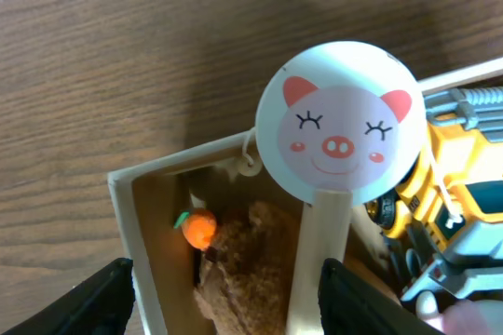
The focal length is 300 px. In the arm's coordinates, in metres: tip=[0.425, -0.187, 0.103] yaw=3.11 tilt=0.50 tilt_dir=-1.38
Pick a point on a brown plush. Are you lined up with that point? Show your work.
Brown plush: at (249, 260)
Spot straight below the gripper: (231, 242)
Gap right in the picture ≈ 0.009 m
Gap up in the picture ≈ -0.007 m
Picture right, in the arm's axes = (cos(yaw), sin(yaw)) = (cos(3.11), sin(3.11)) = (-1.000, 0.032)
Picture up, in the arm's axes = (-sin(yaw), cos(yaw)) = (-0.032, -1.000)
Move = gap right · picture right + gap up · picture up = 0.009 · (-1.000, 0.032) + (-0.007) · (-0.032, -1.000) = (-0.009, 0.007) m
New position = tip + move = (0.425, -0.187) + (-0.009, 0.007) = (0.416, -0.180) m
Length of the move = √((-0.009)² + 0.007²) = 0.011 m
Lined up (within 0.02 m)? 0.011 < 0.02, so yes
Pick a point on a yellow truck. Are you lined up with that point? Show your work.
Yellow truck: at (455, 257)
Spot straight below the gripper: (231, 242)
Gap right in the picture ≈ 0.091 m
Gap up in the picture ≈ 0.000 m
Picture right, in the arm's axes = (cos(yaw), sin(yaw)) = (cos(3.11), sin(3.11)) = (-1.000, 0.032)
Picture up, in the arm's axes = (-sin(yaw), cos(yaw)) = (-0.032, -1.000)
Move = gap right · picture right + gap up · picture up = 0.091 · (-1.000, 0.032) + 0.000 · (-0.032, -1.000) = (-0.091, 0.003) m
New position = tip + move = (0.425, -0.187) + (-0.091, 0.003) = (0.334, -0.184) m
Length of the move = √((-0.091)² + 0.003²) = 0.091 m
Lined up (within 0.02 m)? 0.091 ≥ 0.02, so no
